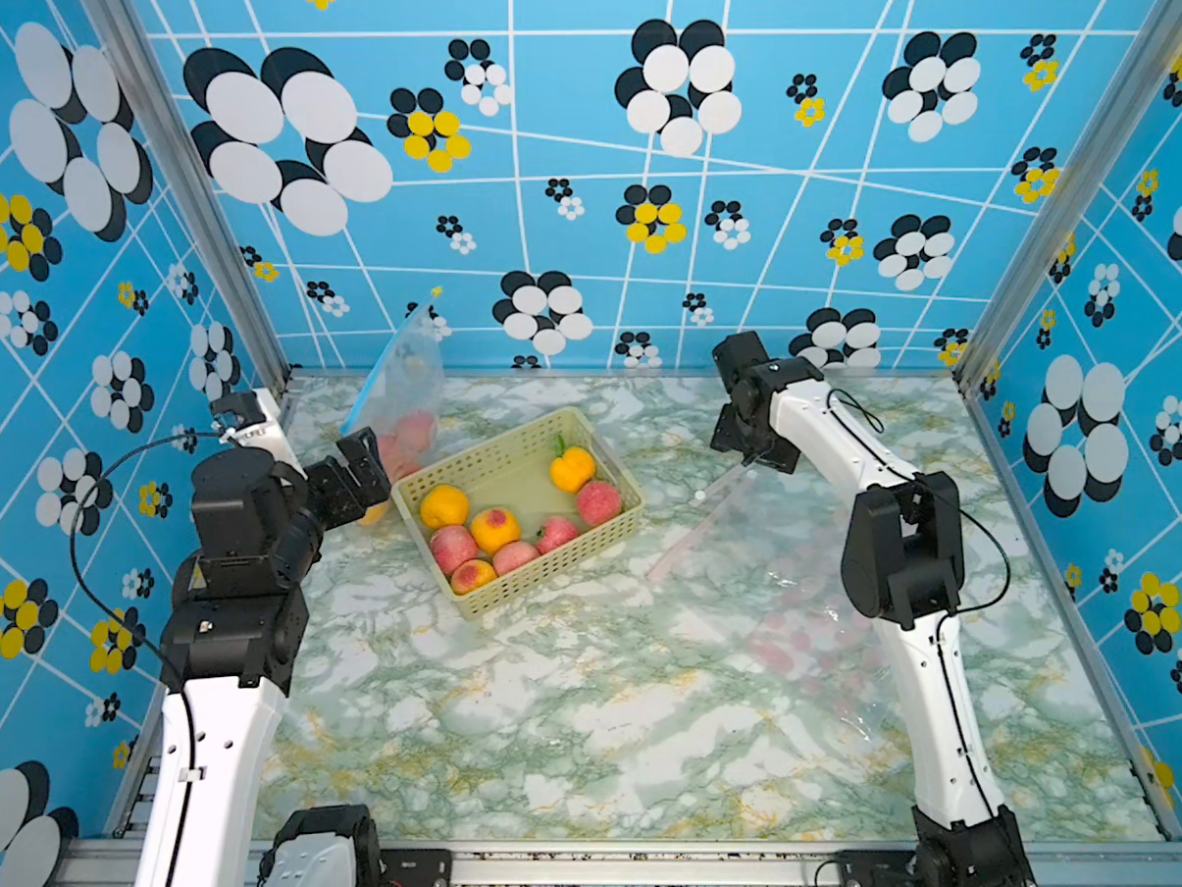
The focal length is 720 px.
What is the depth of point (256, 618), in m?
0.49
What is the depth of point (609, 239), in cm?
108.4
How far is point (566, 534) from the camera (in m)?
0.96
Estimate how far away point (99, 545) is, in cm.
83.0
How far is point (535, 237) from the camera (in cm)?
107.9
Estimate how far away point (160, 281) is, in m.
0.95
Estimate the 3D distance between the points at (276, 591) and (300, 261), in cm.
69.4
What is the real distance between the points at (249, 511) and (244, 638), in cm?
8.6
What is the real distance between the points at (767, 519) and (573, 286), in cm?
46.7
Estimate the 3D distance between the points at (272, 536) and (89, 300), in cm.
47.9
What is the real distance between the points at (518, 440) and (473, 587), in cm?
23.7
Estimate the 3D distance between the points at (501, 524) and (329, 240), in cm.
50.4
